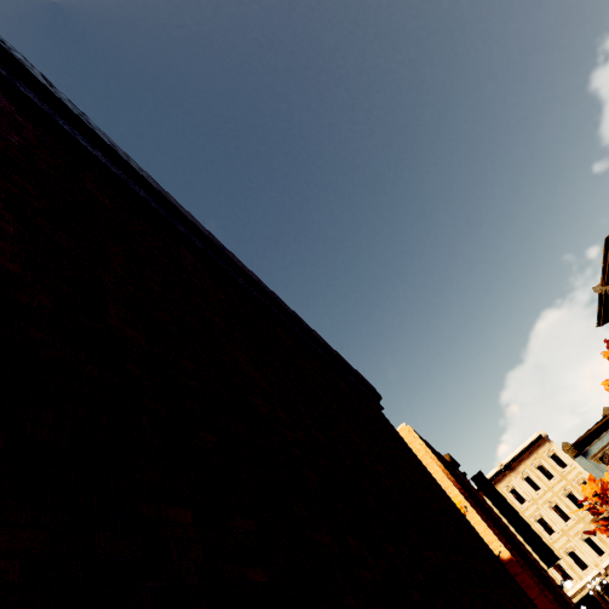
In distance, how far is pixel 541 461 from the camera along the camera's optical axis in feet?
117

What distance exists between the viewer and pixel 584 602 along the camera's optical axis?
1208 inches

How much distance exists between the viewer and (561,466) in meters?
34.9

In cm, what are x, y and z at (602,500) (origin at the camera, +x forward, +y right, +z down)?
(2984, 2362, 1555)

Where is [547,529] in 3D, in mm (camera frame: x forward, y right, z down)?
(33078, 21342, 19734)

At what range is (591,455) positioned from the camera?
1329 inches

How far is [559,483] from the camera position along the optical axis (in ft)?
112

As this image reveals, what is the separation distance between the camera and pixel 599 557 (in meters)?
30.5

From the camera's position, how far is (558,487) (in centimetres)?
3408

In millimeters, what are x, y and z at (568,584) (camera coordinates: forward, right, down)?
(17527, 12307, 13031)

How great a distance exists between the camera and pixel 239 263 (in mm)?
6940

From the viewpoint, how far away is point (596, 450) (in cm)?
3376
